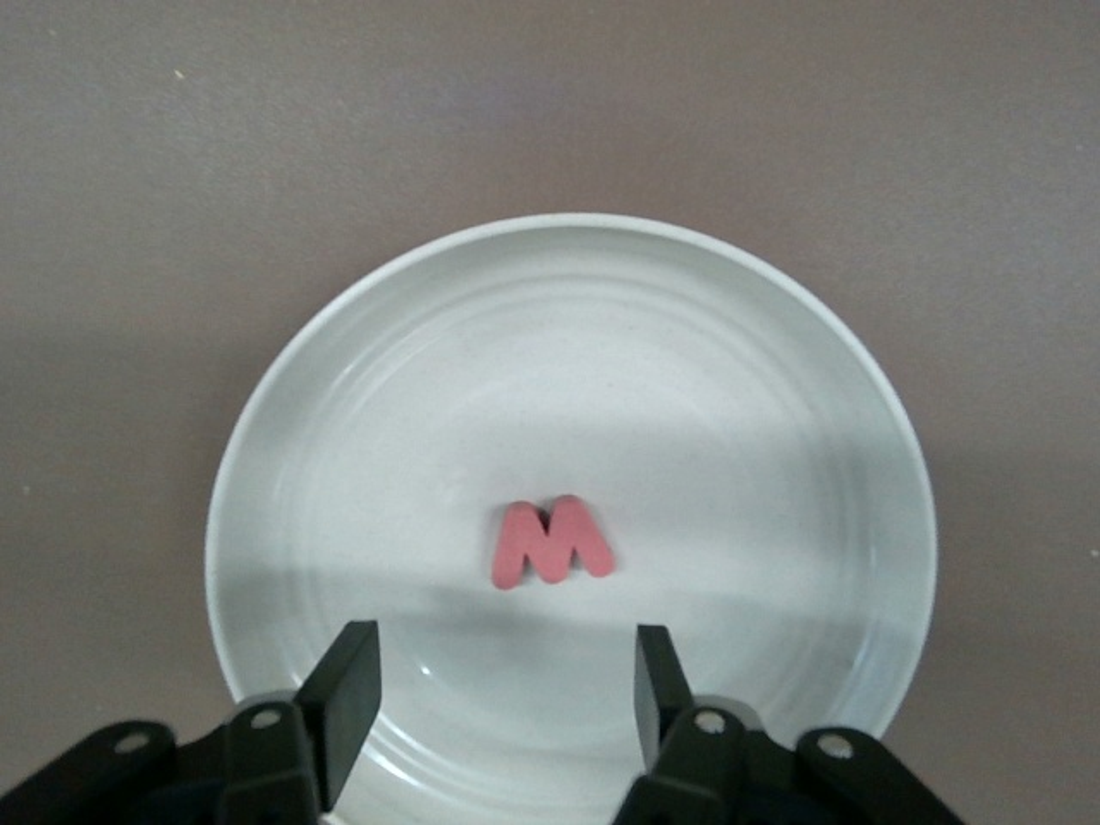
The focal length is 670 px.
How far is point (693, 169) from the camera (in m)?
0.187
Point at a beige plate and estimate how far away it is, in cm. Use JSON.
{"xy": [568, 342], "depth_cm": 18.7}
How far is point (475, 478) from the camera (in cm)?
19.5
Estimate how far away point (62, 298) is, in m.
0.189
